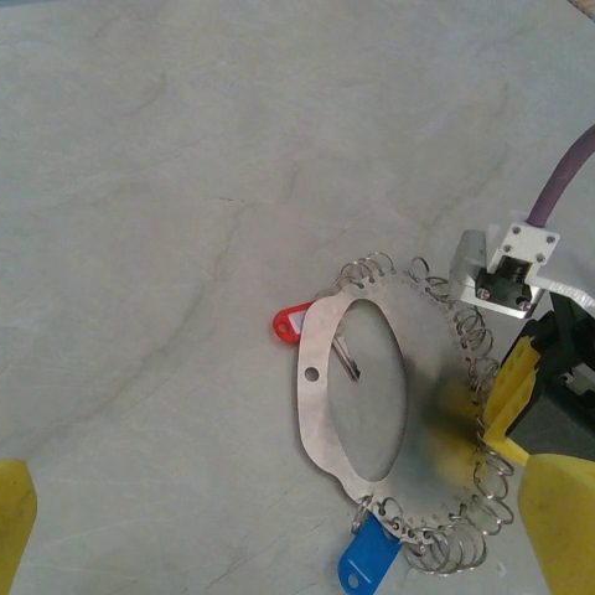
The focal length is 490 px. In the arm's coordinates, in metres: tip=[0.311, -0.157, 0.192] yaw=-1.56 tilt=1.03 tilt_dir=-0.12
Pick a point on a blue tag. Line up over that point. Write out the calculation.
Blue tag: pixel (366, 563)
Where the gripper would land: (200, 557)
Gap right in the image ≈ 0.083 m
Gap up in the image ≈ -0.003 m
Image right, in the arm's axes = (cos(yaw), sin(yaw)) = (cos(-1.56), sin(-1.56)) = (0.011, -1.000)
Image up, in the arm's axes = (-sin(yaw), cos(yaw)) = (1.000, 0.011)
Move = gap right × image right + gap up × image up = 0.083 × (0.011, -1.000) + (-0.003) × (1.000, 0.011) = (-0.002, -0.083) m
Target = tip + move = (0.311, -0.157) + (-0.002, -0.083) = (0.309, -0.240) m
Distance to move = √((-0.002)² + (-0.083)²) = 0.083 m
Lined up before moving (within 0.02 m)? 0.083 ≥ 0.02, so no
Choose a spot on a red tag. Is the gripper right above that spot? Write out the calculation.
Red tag: pixel (288, 322)
Where the gripper would land: (200, 557)
Gap right in the image ≈ 0.045 m
Gap up in the image ≈ 0.132 m
Image right, in the arm's axes = (cos(yaw), sin(yaw)) = (cos(-1.56), sin(-1.56)) = (0.011, -1.000)
Image up, in the arm's axes = (-sin(yaw), cos(yaw)) = (1.000, 0.011)
Move = gap right × image right + gap up × image up = 0.045 × (0.011, -1.000) + 0.132 × (1.000, 0.011) = (0.132, -0.044) m
Target = tip + move = (0.311, -0.157) + (0.132, -0.044) = (0.443, -0.201) m
Distance to move = √(0.132² + (-0.044)²) = 0.139 m
Lined up (within 0.02 m)? 0.139 ≥ 0.02, so no
